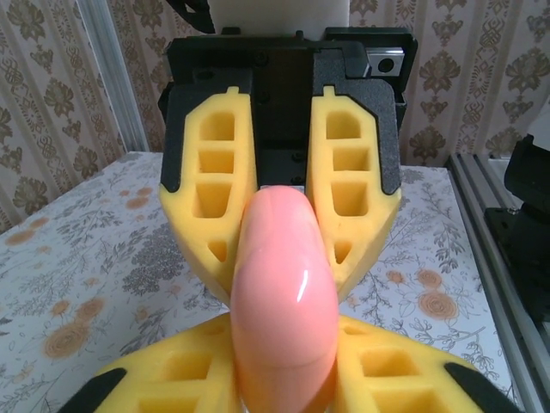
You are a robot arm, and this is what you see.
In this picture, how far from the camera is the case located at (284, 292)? Its depth is about 5.8 cm.
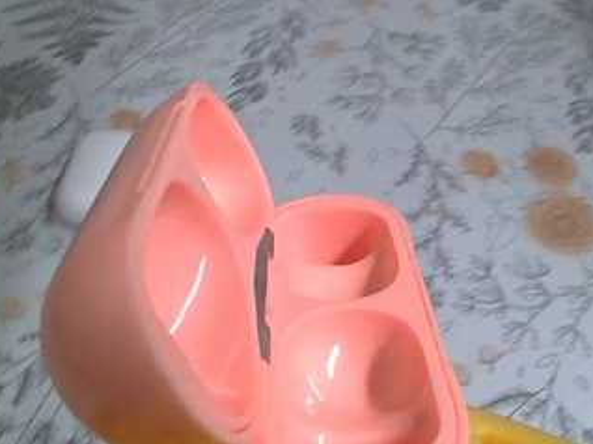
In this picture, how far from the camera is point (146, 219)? Its depth is about 6.2 cm.
